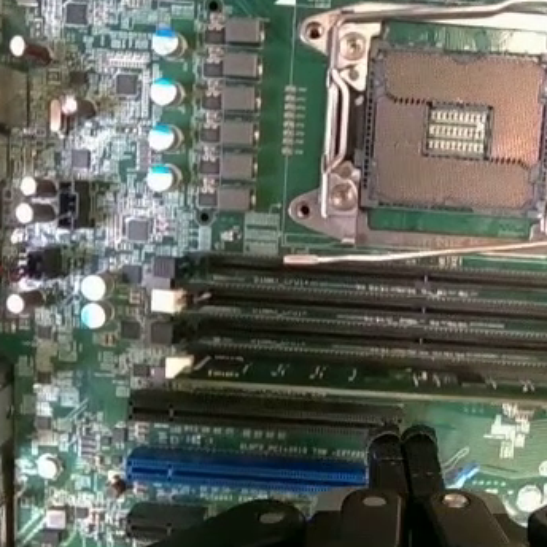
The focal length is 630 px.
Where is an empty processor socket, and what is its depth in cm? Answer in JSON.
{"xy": [460, 129], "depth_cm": 19.7}
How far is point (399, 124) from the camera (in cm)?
19.6
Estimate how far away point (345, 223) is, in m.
0.20
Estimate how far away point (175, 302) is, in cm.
18.7
